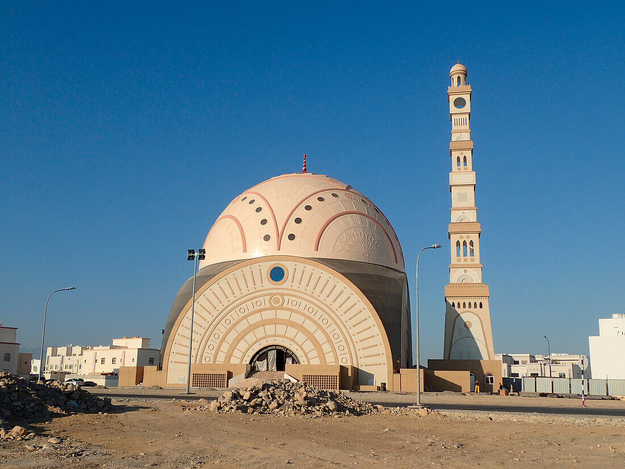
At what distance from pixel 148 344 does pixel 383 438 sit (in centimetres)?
6334

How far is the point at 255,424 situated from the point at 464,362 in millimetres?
30723

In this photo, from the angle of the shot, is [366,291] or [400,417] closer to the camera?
[400,417]

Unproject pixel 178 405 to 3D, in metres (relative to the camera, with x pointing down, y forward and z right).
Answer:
(6.92, 23.67, -5.44)

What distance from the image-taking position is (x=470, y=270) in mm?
49656

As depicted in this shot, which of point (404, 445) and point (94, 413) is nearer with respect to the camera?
point (404, 445)

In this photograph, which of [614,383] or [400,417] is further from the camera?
[614,383]

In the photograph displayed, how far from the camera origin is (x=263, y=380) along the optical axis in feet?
122

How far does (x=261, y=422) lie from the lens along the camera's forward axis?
19.1 metres

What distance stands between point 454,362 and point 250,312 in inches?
685

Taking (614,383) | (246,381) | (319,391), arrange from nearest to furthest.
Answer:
1. (319,391)
2. (246,381)
3. (614,383)

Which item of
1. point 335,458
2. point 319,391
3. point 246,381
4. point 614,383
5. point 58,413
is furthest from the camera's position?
point 614,383

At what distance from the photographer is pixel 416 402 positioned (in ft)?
93.9

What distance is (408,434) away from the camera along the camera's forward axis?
1733 centimetres

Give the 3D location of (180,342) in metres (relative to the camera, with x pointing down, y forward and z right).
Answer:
(7.57, 40.88, -9.27)

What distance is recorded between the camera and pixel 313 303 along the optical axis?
39.8m

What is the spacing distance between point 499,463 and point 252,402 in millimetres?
10363

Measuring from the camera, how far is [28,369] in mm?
71000

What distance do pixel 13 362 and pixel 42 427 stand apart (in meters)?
53.3

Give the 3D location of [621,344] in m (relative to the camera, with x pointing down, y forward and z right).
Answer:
(10.51, 55.84, 29.59)

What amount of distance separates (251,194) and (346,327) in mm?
15679

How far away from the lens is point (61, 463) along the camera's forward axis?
40.7 ft

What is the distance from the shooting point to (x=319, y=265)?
40.6 metres
